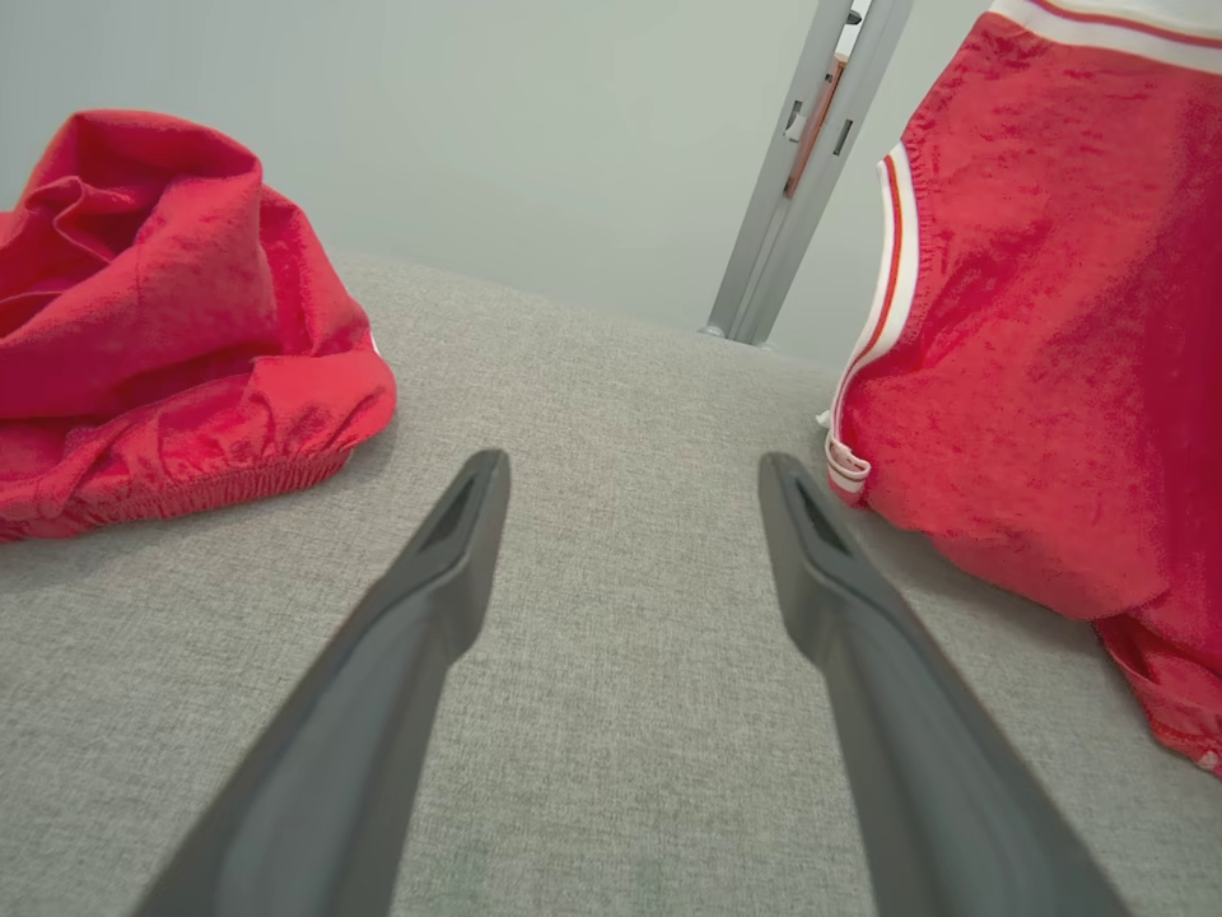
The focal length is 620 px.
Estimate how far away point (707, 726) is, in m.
0.201
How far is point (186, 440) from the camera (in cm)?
20.8
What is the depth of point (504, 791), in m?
0.174
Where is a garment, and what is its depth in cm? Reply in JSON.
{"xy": [108, 367], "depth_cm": 18.6}
